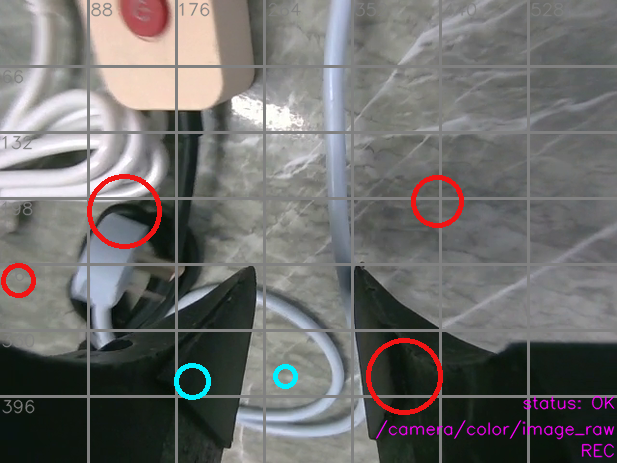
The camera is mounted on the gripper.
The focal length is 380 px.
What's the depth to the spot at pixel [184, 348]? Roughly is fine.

Approx. 75 millimeters.

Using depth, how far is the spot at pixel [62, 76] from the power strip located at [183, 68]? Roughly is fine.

Approx. 81 millimeters.

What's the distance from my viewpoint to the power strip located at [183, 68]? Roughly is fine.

Approx. 123 millimeters.

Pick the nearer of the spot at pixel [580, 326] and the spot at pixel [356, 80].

The spot at pixel [356, 80].

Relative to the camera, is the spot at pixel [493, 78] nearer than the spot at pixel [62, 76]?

Yes.

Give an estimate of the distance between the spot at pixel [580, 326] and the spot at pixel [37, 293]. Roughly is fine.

Approx. 319 millimeters.

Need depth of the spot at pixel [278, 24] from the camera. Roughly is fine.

Approx. 137 millimeters.

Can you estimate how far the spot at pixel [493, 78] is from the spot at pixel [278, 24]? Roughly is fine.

Approx. 79 millimeters.

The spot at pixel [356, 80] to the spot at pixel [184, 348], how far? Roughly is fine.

Approx. 112 millimeters.

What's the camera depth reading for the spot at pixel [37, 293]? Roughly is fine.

Approx. 250 millimeters.

